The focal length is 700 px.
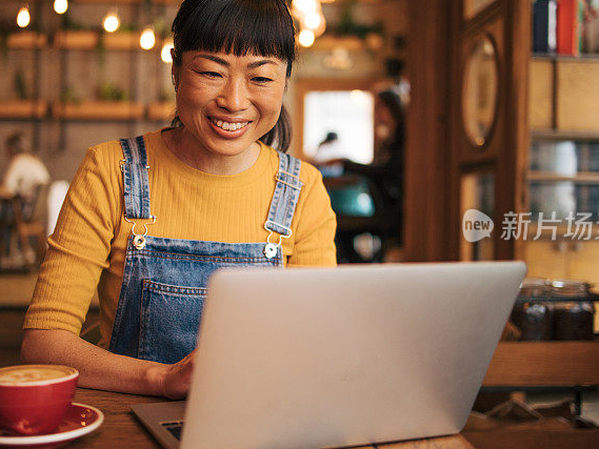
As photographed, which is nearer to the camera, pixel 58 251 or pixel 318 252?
pixel 58 251

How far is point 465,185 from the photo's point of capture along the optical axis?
3.03 meters

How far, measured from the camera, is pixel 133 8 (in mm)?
8476

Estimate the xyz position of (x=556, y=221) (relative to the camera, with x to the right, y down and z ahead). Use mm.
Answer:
(955, -12, 2631)

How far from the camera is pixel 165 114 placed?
8.46 meters

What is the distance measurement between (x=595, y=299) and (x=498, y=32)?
1.12 metres

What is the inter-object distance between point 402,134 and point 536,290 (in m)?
2.15

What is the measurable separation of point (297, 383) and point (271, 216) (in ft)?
2.01

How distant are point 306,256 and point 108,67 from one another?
7.83m

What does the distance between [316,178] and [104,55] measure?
306 inches

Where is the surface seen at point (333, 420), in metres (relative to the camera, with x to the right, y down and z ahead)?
(0.03, 0.19, 0.68)

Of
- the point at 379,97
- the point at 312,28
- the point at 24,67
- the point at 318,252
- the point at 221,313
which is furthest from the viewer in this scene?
the point at 24,67

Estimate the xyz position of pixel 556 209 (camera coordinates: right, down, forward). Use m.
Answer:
(0.95, -0.05, 2.62)

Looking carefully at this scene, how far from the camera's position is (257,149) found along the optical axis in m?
1.30

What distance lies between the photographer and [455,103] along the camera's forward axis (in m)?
3.13

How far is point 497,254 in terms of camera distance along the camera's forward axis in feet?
8.39

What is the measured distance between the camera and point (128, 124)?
333 inches

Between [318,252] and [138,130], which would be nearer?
[318,252]

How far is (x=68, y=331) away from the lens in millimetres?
1034

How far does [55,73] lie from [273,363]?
8581mm

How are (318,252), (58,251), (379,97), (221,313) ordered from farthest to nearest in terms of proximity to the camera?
1. (379,97)
2. (318,252)
3. (58,251)
4. (221,313)

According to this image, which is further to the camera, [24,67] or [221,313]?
[24,67]

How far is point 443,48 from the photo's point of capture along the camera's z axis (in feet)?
10.6
